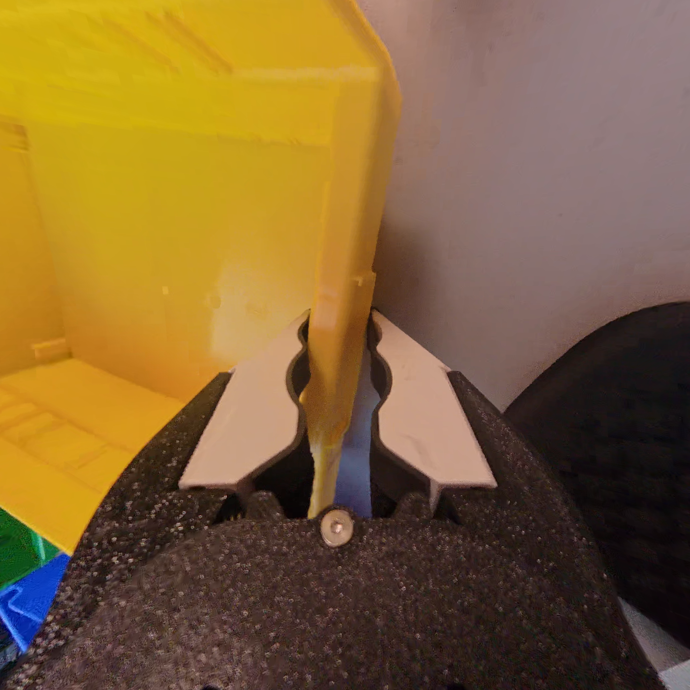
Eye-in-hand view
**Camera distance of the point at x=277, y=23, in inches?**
2.9 in

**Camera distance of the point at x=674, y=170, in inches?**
4.1 in

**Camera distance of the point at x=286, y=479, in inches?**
2.8 in

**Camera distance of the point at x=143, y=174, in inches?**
7.0 in

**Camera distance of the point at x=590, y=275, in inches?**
4.8 in

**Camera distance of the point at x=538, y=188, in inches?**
4.7 in

